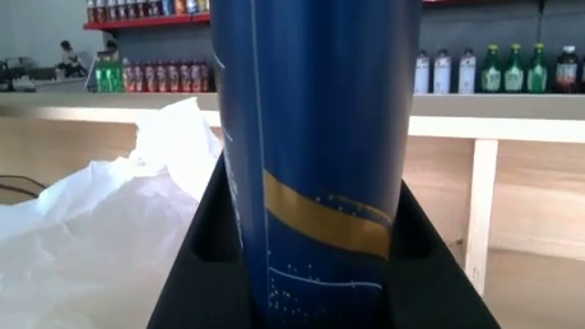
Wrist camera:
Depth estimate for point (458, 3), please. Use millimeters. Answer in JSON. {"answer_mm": 1654}
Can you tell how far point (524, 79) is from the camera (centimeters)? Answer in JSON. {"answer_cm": 160.2}
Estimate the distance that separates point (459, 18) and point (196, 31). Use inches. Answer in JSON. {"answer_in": 45.7}
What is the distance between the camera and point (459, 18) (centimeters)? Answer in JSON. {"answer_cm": 167.6}
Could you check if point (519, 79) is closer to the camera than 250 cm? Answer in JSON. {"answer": true}
